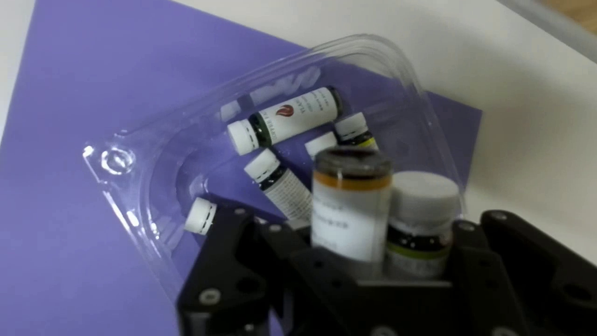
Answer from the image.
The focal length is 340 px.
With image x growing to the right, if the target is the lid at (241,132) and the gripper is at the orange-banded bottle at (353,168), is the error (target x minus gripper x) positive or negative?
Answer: negative
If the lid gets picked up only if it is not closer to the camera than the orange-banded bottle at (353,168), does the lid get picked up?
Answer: yes
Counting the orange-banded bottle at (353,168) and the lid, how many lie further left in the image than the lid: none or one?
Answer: none
